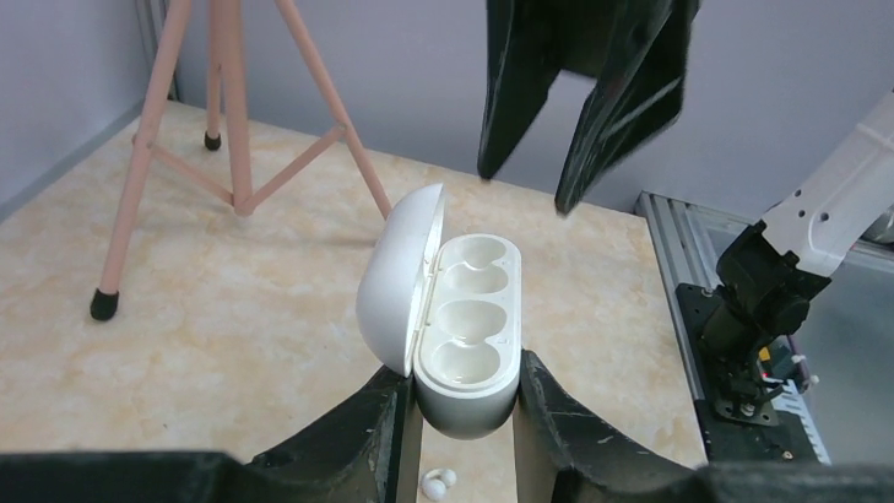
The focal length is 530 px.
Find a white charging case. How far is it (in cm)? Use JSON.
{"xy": [439, 291], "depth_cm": 13.5}
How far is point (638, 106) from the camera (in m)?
0.239
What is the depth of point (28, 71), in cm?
55.0
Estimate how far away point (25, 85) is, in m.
0.549
